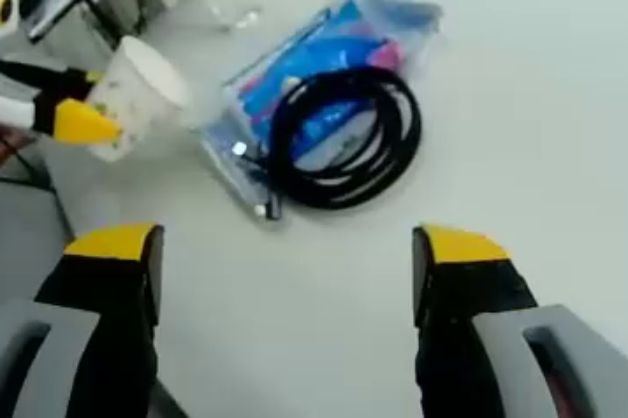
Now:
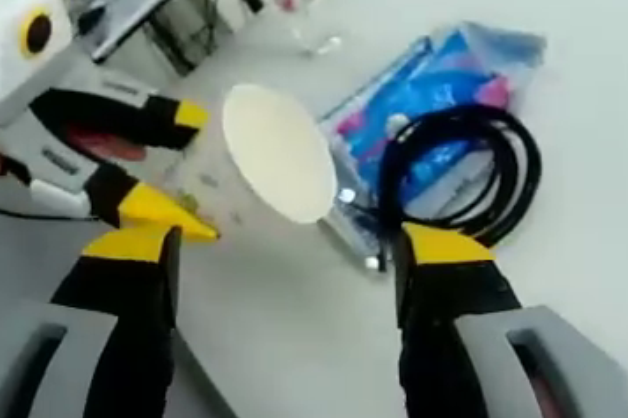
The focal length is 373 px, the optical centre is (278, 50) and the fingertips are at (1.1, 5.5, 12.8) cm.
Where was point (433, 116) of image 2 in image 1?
[325, 78]
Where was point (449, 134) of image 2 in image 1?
[340, 95]
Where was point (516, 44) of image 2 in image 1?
[411, 13]
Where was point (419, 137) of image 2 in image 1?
[310, 97]
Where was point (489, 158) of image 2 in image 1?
[374, 117]
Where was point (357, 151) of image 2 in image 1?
[251, 109]
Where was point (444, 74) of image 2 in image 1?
[338, 40]
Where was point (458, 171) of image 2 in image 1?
[346, 129]
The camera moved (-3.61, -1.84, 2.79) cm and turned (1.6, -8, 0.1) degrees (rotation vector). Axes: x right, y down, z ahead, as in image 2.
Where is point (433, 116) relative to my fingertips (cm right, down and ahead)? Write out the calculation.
Match in image 1: (325, 78)
Lens distortion: too large to triangulate
Depth: about 24.1 cm
Right of the camera: about 10.8 cm
Down from the camera: about 4.6 cm
Offset = (right, down, depth) - fingertips = (10.8, 4.6, 24.1) - (1.1, 5.5, 12.8) = (9.7, -0.9, 11.3) cm
Would closing now pinch that exact spot? no
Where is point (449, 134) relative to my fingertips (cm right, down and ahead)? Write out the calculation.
Match in image 1: (340, 95)
Lens distortion: too large to triangulate
Depth: about 23.3 cm
Right of the camera: about 11.8 cm
Down from the camera: about 5.8 cm
Offset = (right, down, depth) - fingertips = (11.8, 5.8, 23.3) - (1.1, 5.5, 12.8) = (10.7, 0.3, 10.5) cm
Would closing now pinch that exact spot? no
